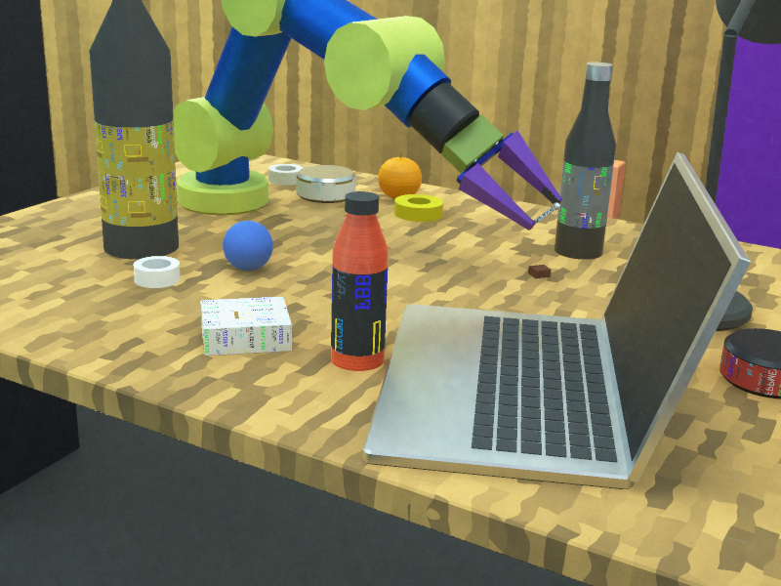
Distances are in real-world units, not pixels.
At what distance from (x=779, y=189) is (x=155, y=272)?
203.9 cm

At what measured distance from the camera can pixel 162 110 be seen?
1123 mm

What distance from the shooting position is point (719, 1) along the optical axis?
116.4 cm

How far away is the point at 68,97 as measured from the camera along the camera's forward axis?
4.140 meters

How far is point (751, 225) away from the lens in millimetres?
2708

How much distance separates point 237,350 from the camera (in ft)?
3.074

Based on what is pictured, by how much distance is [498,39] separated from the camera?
3915 mm

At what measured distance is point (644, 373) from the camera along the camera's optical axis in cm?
79.3

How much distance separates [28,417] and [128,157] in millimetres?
1295

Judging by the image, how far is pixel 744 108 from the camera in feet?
8.612

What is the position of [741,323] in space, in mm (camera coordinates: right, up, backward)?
(363, -32, -1036)

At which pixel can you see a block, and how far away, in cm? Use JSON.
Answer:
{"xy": [539, 272], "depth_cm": 115.4}

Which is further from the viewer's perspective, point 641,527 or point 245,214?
point 245,214

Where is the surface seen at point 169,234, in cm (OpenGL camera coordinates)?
(-26.1, 6.8, -117.9)

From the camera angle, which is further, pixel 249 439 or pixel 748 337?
pixel 748 337

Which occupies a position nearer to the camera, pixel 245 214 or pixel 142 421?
pixel 142 421

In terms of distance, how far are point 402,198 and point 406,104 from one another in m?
0.286

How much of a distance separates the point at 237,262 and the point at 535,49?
303.4 centimetres
